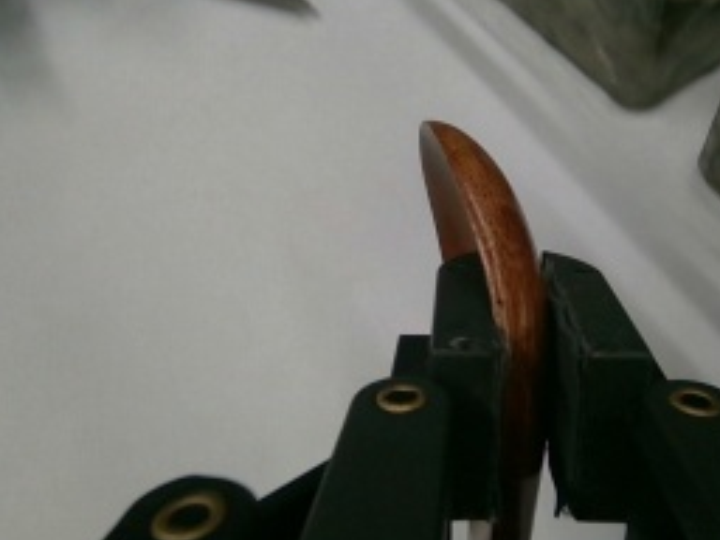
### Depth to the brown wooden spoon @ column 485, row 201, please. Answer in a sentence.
It's roughly 0.093 metres from the lens.

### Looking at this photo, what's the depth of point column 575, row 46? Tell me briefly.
Approximately 0.200 metres.

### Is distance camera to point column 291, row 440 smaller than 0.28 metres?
yes

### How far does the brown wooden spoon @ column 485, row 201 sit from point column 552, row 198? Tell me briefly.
Close to 0.102 metres.

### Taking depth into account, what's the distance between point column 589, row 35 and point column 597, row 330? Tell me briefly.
Estimated: 0.149 metres.

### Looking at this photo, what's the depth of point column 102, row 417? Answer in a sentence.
It's about 0.193 metres away.

